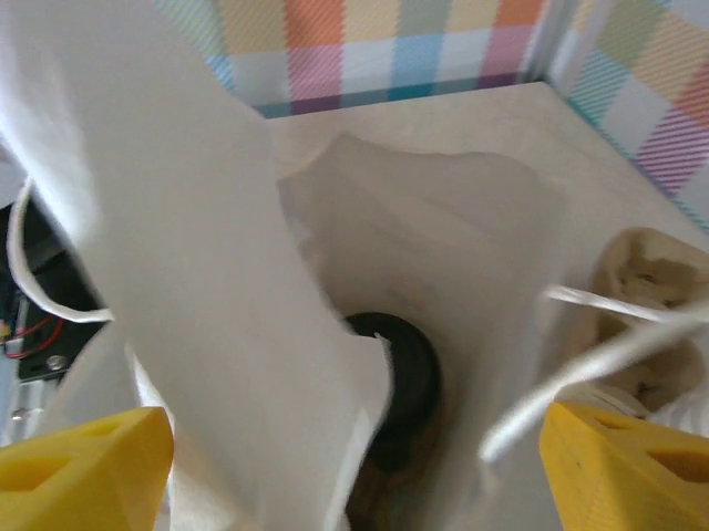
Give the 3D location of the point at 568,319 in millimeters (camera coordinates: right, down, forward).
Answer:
(237, 56, 467)

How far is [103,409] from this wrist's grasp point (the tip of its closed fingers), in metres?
0.103

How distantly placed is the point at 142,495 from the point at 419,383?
0.661ft

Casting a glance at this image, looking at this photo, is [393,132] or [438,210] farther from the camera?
[393,132]

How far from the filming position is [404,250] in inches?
10.56

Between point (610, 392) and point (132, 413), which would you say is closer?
point (132, 413)

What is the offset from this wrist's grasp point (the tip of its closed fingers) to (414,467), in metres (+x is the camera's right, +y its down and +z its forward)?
(0.046, 0.109, 0.219)

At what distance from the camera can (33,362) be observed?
0.399 metres

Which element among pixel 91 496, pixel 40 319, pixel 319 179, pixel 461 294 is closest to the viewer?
pixel 91 496

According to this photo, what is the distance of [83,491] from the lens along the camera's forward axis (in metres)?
0.065

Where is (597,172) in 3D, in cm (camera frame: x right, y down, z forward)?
(35.8, -13.7, 62.3)

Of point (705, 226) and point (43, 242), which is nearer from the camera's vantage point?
point (43, 242)

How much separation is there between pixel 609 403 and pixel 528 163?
1.268 ft

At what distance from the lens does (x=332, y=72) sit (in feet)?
2.296

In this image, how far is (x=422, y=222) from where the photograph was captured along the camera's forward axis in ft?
0.810

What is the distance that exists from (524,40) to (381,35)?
277 mm

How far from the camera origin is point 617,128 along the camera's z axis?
68.0cm

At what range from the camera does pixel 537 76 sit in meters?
0.805

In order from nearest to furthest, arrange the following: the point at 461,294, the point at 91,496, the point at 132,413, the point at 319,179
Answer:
1. the point at 91,496
2. the point at 132,413
3. the point at 319,179
4. the point at 461,294

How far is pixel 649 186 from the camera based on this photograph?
0.610 meters

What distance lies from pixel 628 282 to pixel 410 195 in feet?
1.150

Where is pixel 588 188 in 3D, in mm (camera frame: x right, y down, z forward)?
(332, -109, 600)

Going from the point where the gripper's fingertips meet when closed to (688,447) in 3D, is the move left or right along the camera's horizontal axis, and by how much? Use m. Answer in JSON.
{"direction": "right", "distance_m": 0.054}

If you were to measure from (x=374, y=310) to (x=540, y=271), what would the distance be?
14.1 cm

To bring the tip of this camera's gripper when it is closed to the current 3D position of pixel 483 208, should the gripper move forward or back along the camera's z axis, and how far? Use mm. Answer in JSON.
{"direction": "forward", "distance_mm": 132}

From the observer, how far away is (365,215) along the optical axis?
0.839 feet

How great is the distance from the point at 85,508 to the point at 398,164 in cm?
19.0
